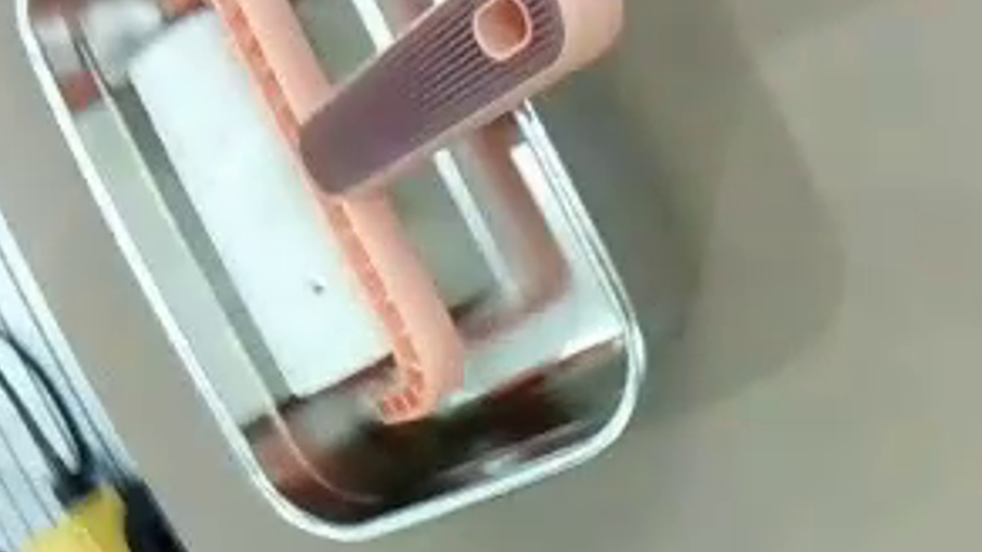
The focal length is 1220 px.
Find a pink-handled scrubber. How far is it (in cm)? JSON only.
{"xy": [536, 11], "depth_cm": 20.2}
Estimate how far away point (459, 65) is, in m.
0.221
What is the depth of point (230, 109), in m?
0.292
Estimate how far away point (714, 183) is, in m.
0.296
